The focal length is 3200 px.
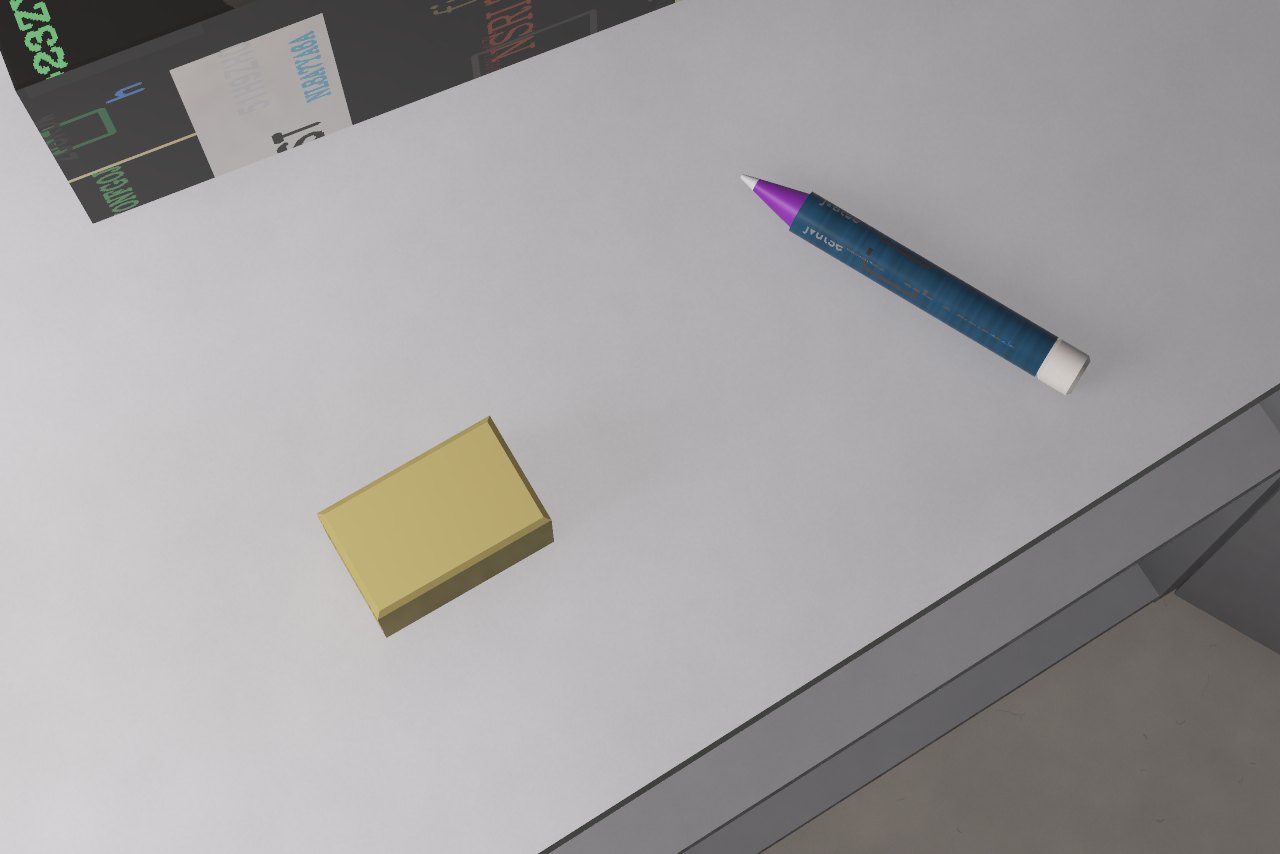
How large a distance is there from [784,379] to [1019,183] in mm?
74

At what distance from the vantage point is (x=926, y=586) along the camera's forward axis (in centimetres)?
74.0

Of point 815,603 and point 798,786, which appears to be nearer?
point 815,603

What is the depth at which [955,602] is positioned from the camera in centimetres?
101.1

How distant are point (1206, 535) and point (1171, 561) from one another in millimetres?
67

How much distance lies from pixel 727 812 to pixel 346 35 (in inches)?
14.54

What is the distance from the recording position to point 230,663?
0.735 metres

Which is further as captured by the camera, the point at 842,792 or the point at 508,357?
the point at 842,792

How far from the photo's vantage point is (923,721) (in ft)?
4.175

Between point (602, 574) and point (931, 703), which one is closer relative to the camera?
point (602, 574)

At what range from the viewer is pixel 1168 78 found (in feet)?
2.517

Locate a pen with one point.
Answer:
[925,285]

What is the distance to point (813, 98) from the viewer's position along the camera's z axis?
0.766 metres

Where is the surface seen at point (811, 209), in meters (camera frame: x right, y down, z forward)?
(0.040, -0.051, 0.748)

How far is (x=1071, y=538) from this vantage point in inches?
39.99

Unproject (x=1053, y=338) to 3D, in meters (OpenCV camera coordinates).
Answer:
(0.096, -0.021, 0.743)

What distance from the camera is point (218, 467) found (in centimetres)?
74.5

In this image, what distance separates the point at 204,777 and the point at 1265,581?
0.580 meters
